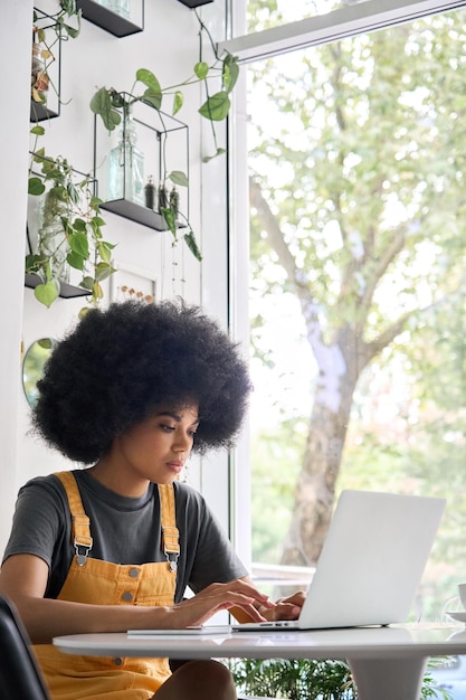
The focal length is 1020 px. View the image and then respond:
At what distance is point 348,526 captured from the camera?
5.11 ft

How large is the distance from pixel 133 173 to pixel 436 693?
197 centimetres

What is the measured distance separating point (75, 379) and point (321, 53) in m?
2.20

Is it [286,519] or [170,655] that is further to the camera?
[286,519]

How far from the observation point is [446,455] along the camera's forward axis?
12.1 feet

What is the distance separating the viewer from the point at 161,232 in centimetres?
373

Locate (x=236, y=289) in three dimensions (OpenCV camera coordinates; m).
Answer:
(0.01, -0.25, 4.14)

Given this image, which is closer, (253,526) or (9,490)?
(9,490)

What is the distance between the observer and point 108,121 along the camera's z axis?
3.40 m

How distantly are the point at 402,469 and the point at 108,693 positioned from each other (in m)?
2.02

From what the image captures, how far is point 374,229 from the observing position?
3.91 m

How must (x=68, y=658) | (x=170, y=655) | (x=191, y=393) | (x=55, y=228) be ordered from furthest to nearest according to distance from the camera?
1. (x=55, y=228)
2. (x=191, y=393)
3. (x=68, y=658)
4. (x=170, y=655)

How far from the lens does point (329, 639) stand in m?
1.38

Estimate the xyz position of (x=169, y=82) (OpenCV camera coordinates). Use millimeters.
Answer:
(-245, -1031, 3949)

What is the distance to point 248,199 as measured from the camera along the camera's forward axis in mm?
4207

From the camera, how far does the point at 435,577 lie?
11.9 ft

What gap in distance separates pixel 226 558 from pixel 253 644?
116cm

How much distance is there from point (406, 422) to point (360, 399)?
0.65ft

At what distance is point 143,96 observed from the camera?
356 centimetres

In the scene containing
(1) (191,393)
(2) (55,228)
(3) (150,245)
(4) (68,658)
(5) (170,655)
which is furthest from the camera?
(3) (150,245)

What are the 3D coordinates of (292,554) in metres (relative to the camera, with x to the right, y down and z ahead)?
(0.23, 0.78, 3.94)

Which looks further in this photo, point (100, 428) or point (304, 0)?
point (304, 0)

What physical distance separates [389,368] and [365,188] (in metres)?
0.71
